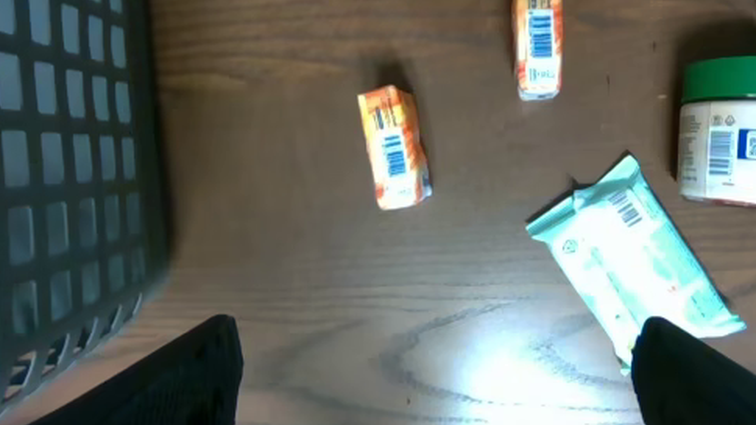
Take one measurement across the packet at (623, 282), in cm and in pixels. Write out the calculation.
True size: about 7.5 cm
Edges: (588, 306), (684, 242)
Apparent size = sqrt((684 - 588)^2 + (306 - 242)^2) = 115 px
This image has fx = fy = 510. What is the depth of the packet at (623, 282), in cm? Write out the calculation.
Distance from the camera = focal length * true size / apparent size = 510 * 7.5 / 115 = 33.3 cm
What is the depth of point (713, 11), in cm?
34.0
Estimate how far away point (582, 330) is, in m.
0.355
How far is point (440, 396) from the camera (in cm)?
36.6
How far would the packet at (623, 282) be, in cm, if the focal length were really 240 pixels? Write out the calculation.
Distance from the camera = focal length * true size / apparent size = 240 * 7.5 / 115 = 15.7 cm
